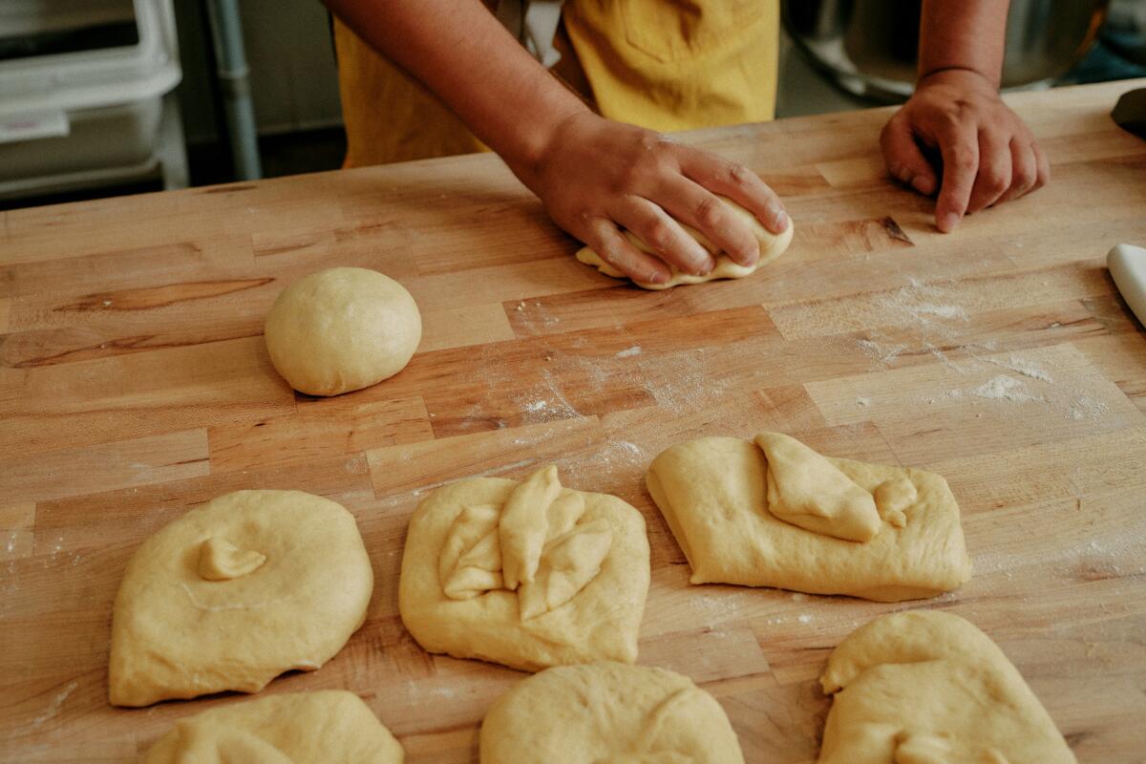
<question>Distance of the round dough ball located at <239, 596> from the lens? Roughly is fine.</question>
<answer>Its depth is about 87 cm.</answer>
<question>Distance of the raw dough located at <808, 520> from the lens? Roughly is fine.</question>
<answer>Its depth is about 91 cm.</answer>
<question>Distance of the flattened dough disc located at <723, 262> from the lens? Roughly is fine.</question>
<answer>Its depth is about 110 cm.</answer>
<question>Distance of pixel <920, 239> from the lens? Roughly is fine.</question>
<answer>Its depth is about 115 cm.</answer>
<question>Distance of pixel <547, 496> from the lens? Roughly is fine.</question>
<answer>Its depth is about 92 cm.</answer>
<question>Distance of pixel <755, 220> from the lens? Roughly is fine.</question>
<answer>Its depth is about 110 cm.</answer>
